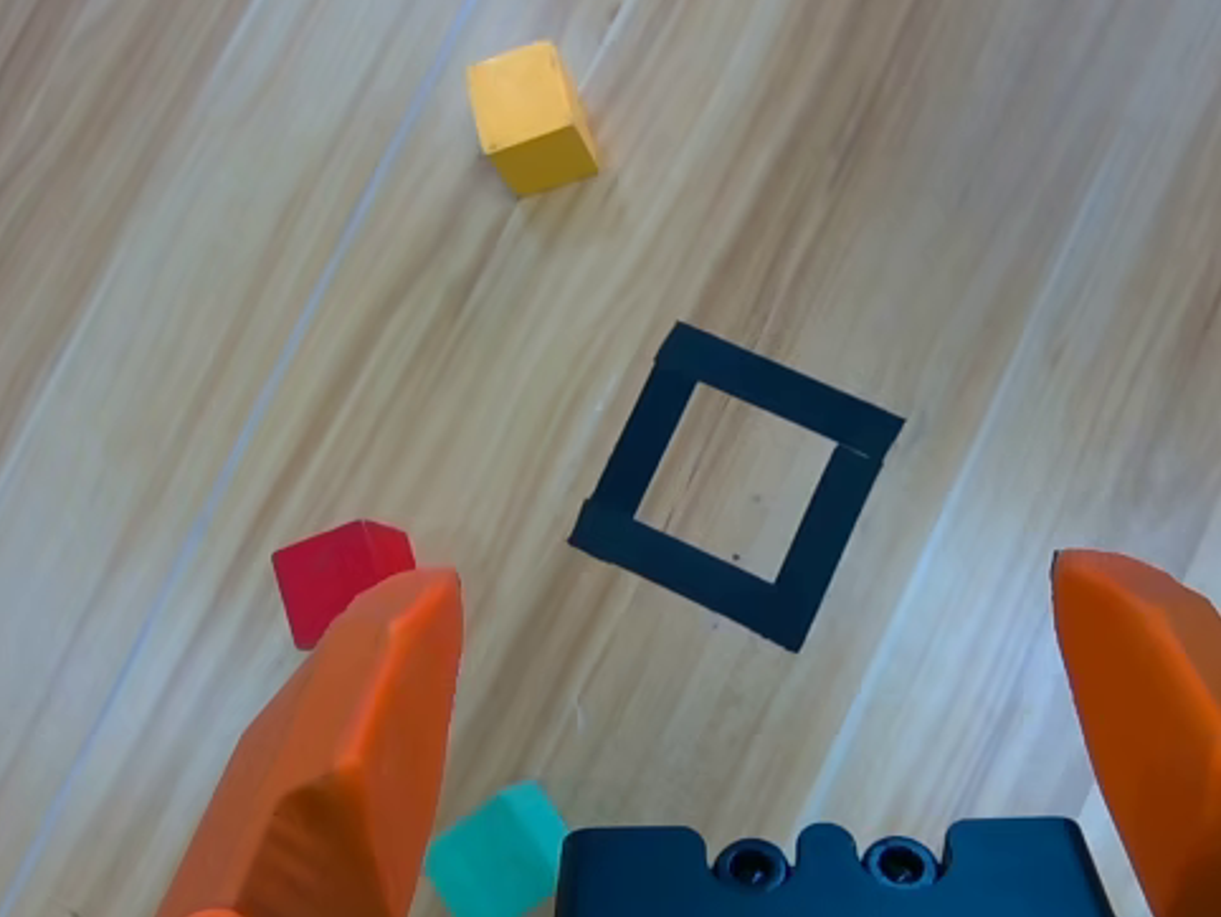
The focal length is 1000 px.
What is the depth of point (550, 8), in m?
0.441
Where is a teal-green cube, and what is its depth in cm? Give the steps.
Location: (492, 862)
Endpoints: (444, 901), (562, 817)
Size in the image = √((562 - 444)² + (901 - 817)²) = 145 px
Real size ≈ 5.3 cm
Distance = focal length · real size / size in the image = 1000 · 5.3 / 145 = 36.6 cm
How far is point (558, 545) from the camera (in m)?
0.407
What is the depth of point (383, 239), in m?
0.437
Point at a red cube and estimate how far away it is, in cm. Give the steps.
Location: (348, 558)
Endpoints: (284, 603), (411, 552)
Size in the image = √((411 - 284)² + (603 - 552)²) = 137 px
Real size ≈ 5.2 cm
Distance = focal length · real size / size in the image = 1000 · 5.2 / 137 = 38.0 cm
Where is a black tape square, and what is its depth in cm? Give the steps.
Location: (781, 606)
Endpoints: (625, 429), (849, 536)
Size in the image = √((849 - 625)² + (536 - 429)²) = 248 px
Real size ≈ 10.1 cm
Distance = focal length · real size / size in the image = 1000 · 10.1 / 248 = 40.7 cm
